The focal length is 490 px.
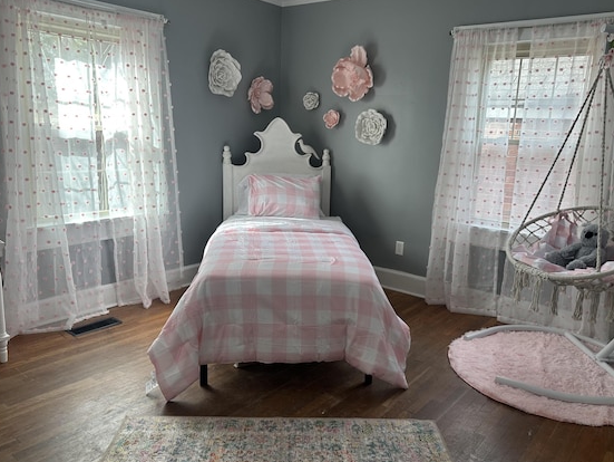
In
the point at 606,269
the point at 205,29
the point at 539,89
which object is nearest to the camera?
the point at 606,269

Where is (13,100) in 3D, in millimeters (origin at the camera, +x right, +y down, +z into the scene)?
(-1779, -789, 3011)

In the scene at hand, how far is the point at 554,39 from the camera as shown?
10.6 ft

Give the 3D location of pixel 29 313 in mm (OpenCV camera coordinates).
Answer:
(-1834, 542, 3282)

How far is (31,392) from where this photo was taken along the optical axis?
2.60 meters

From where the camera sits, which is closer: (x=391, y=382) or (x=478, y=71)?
(x=391, y=382)

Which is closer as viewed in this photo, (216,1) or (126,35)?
(126,35)

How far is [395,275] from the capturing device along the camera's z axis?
436 cm

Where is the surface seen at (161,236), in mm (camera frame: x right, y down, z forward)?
(-1162, 40, 3919)

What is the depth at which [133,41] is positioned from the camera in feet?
11.6

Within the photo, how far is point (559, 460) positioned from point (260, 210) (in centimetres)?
268

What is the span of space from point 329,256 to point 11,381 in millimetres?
1873

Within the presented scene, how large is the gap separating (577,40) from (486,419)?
2.49 m

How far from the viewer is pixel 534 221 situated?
307 centimetres

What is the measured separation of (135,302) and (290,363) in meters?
1.72

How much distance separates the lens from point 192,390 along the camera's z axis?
8.67ft

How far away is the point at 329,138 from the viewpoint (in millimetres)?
4578

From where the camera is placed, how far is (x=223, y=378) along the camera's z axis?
2.77 meters

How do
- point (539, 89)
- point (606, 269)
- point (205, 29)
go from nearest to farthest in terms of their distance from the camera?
point (606, 269) < point (539, 89) < point (205, 29)

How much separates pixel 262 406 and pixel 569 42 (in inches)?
119

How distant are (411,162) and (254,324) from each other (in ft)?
7.28

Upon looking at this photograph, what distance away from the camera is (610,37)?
9.79ft
